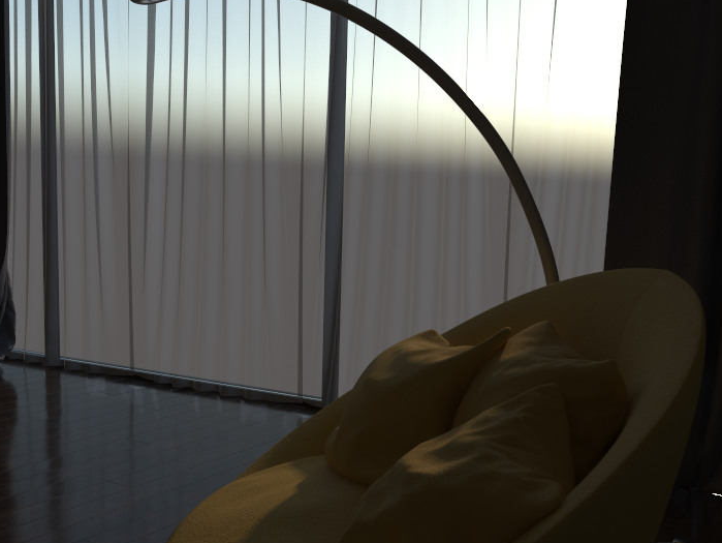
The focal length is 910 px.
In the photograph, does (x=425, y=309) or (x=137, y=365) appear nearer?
(x=425, y=309)

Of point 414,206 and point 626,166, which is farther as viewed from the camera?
point 414,206

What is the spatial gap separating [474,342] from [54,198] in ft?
11.5

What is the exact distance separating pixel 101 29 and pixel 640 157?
3107 millimetres

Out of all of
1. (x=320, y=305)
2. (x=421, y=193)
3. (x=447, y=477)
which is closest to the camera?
(x=447, y=477)

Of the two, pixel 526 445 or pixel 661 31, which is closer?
pixel 526 445

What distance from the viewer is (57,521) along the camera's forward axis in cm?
317

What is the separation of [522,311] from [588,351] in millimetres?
355

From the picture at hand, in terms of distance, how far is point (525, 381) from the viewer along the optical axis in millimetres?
1870

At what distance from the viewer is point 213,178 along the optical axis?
484cm

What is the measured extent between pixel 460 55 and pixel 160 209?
188cm

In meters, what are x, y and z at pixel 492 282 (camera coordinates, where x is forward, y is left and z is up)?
(4.09, -0.59, -0.05)

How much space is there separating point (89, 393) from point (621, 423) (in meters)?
3.64

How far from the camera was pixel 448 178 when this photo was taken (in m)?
4.14

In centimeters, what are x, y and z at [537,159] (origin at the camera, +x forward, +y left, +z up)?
(398, -78, 49)

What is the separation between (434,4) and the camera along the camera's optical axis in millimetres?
4119

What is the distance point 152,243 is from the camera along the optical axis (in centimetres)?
505

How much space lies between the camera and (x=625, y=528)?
1.38 m

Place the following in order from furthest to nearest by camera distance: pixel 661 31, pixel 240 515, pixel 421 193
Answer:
pixel 421 193 > pixel 661 31 > pixel 240 515

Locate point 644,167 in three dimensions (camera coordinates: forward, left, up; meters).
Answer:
(3.36, -1.07, 0.40)

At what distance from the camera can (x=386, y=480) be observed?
173 cm

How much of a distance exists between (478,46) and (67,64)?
2.42 meters

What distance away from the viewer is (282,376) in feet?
15.5
